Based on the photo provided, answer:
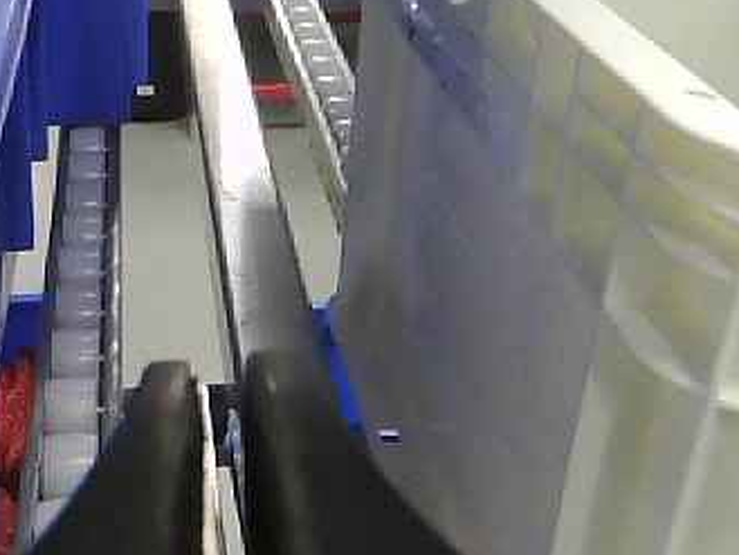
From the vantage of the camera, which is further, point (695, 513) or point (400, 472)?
point (400, 472)

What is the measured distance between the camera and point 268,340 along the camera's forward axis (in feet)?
1.522

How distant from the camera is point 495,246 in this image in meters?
0.299

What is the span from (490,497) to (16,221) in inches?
12.09

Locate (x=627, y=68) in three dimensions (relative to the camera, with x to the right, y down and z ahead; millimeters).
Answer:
(48, -40, 216)

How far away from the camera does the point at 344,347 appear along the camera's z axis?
0.513 meters

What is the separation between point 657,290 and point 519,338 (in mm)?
68

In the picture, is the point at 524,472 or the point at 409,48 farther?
the point at 409,48

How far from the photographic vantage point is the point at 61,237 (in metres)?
0.584

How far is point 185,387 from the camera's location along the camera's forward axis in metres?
0.110

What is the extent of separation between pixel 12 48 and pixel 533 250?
0.204 metres

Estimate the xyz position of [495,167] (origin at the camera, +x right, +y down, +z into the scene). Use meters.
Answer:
(0.032, -0.029, 0.292)

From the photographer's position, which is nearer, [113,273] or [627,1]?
[627,1]

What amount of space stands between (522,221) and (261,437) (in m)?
0.185

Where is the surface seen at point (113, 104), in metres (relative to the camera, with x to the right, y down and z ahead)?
(-0.158, -0.107, 0.671)

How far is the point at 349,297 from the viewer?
498 millimetres

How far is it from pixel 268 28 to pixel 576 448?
76.3 centimetres

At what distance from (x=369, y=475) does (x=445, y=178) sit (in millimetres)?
250

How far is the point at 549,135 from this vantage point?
251 mm

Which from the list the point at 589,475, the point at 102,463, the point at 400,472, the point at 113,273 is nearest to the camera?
the point at 102,463

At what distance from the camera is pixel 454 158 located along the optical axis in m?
0.324

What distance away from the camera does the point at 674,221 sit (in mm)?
211

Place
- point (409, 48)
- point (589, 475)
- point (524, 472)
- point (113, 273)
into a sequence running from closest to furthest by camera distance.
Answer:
point (589, 475) → point (524, 472) → point (409, 48) → point (113, 273)
